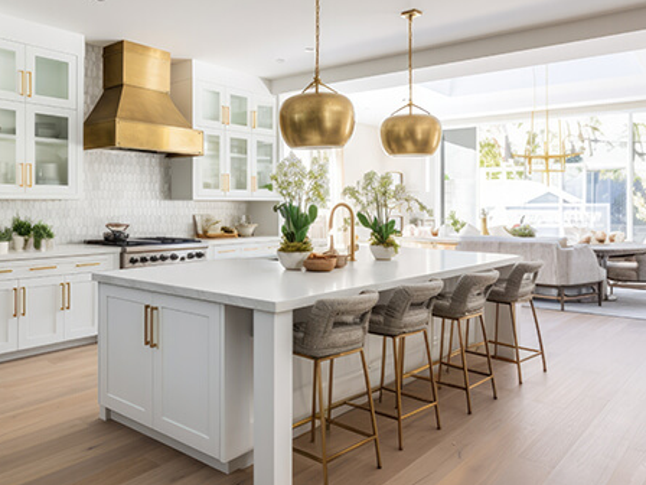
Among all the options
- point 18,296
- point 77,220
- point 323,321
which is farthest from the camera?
point 77,220

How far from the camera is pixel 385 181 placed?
397 centimetres

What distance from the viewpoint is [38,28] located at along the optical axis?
189 inches

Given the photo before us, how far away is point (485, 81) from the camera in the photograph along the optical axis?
31.6 ft

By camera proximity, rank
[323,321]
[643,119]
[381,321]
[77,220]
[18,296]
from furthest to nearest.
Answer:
1. [643,119]
2. [77,220]
3. [18,296]
4. [381,321]
5. [323,321]

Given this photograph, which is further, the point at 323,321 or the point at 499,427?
the point at 499,427

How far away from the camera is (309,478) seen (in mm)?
2677

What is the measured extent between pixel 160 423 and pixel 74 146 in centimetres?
325

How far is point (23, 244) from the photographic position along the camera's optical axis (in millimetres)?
4778

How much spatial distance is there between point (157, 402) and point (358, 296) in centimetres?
122

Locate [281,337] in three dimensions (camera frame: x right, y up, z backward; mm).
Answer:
(-181, -411, -2451)

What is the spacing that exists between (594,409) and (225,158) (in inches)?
177

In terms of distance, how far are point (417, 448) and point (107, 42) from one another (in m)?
4.74

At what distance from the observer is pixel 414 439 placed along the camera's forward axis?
3160mm

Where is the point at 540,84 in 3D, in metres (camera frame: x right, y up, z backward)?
(3.46, 2.53, -9.25)

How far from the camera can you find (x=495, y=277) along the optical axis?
368 centimetres

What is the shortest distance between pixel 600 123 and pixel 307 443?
9.89 meters

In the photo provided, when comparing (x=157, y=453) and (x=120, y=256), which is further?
(x=120, y=256)

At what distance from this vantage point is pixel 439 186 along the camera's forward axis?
12623 mm

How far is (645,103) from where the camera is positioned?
33.4 ft

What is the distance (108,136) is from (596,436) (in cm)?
445

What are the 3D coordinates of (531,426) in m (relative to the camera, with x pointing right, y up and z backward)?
(1.21, -1.07, -3.38)

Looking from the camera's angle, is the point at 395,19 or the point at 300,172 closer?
the point at 300,172
